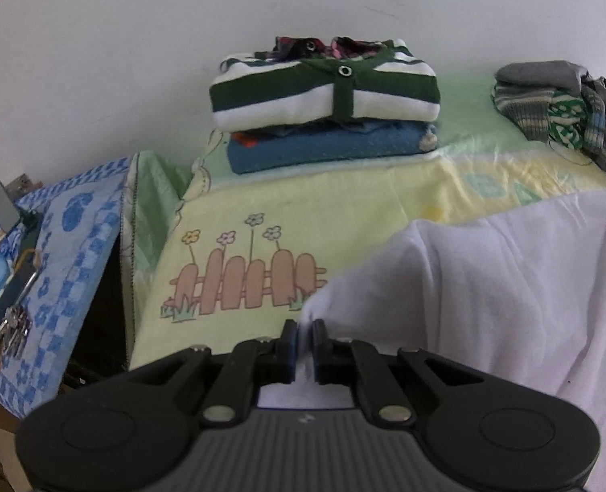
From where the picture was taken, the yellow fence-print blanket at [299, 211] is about 266 mm away.
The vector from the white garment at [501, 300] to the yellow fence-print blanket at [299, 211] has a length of 182 mm.
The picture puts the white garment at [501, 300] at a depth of 135 mm.
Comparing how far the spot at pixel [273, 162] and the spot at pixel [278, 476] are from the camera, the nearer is the spot at pixel [278, 476].
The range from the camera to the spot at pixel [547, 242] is 174 mm.
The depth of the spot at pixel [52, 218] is 374 mm.
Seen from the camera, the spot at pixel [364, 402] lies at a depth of 66 mm.
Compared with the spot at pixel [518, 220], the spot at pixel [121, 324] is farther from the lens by 180 mm.
